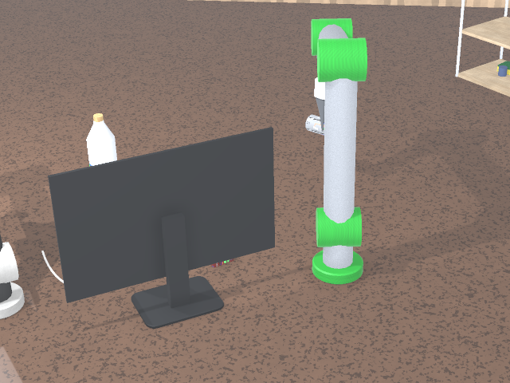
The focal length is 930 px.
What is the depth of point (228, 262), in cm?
268.3
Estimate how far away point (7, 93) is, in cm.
384.7
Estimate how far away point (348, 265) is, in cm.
258.9
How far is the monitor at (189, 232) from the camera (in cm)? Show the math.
Actual span ≈ 58.6 cm
Endpoints: (61, 260), (274, 214)
Span in pixels = √((274 - 61)² + (260 - 214)²) = 218 px
Distance = focal length × actual span / span in pixels = 930 × 58.6 / 218 = 250.0 cm
